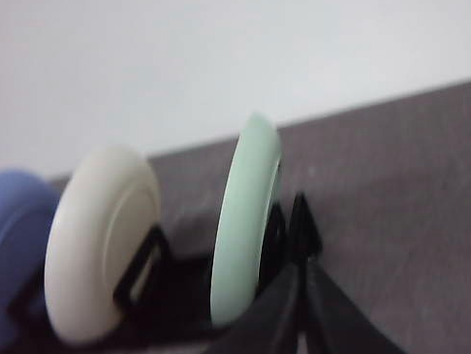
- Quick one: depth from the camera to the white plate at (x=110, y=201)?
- Approximately 38.8 cm.
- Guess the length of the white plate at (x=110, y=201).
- Approximately 17.7 cm.
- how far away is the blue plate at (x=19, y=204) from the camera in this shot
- Approximately 43.9 cm.
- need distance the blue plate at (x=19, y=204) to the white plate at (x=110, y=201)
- Approximately 12.3 cm.
